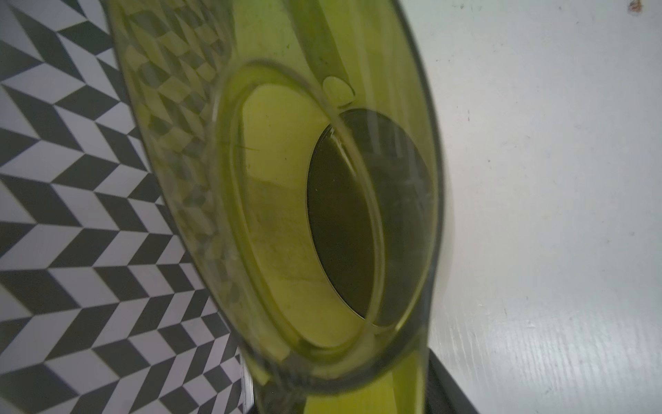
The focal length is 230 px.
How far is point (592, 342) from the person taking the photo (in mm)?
154

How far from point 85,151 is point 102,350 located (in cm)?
12.3

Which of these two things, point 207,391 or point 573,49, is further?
point 207,391

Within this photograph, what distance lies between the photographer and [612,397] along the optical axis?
0.491 feet

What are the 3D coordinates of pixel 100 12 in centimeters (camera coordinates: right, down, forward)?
(-18.9, -14.8, 18.1)

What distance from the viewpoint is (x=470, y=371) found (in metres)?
0.171

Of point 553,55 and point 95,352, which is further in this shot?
point 553,55

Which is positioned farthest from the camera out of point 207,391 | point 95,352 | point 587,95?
point 207,391

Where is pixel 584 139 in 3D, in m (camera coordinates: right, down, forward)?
(0.172, -0.050, 0.164)

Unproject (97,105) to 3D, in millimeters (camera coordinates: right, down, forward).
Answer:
(-178, -74, 168)

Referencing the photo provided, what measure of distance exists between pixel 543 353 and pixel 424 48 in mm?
239

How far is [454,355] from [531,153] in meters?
0.153

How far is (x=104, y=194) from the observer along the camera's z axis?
0.531 ft

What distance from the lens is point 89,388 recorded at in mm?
140

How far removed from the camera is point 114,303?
0.157 meters

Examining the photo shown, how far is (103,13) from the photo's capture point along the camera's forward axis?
18.2cm

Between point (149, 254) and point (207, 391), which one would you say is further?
point (207, 391)

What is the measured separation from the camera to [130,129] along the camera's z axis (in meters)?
0.184

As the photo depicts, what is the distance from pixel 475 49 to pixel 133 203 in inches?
11.55

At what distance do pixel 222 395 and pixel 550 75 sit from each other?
0.375 meters

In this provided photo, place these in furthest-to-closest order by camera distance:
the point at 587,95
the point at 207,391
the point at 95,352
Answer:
the point at 207,391 > the point at 587,95 > the point at 95,352

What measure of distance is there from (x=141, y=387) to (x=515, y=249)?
28.4cm

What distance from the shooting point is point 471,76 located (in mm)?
188
